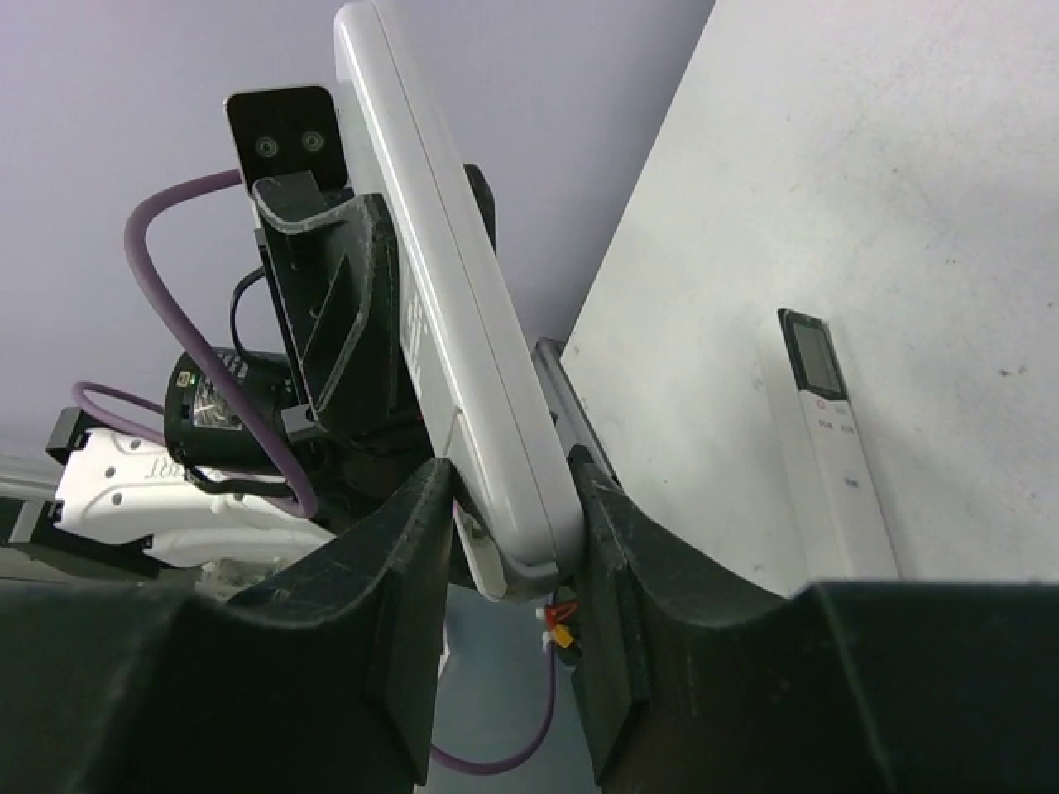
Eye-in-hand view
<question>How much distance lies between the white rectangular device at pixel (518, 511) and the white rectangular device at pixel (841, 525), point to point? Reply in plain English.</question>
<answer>I get 21.4 centimeters.</answer>
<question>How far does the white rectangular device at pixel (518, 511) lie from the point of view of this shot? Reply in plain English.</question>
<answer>It's about 10.8 centimeters away.</answer>
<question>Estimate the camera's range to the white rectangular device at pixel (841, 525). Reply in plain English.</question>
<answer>That's 27.2 centimeters.</answer>
